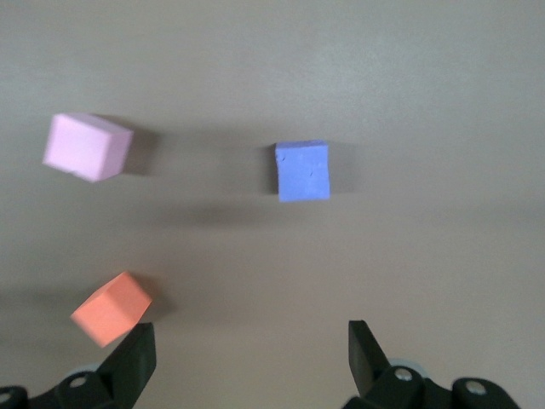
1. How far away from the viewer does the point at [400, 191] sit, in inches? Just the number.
17.2
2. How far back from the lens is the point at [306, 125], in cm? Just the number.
41.7
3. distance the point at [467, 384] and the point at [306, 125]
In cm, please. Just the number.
35.5
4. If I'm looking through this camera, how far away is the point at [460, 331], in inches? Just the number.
19.6
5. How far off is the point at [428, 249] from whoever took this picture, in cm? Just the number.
46.1
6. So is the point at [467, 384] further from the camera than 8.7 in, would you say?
no
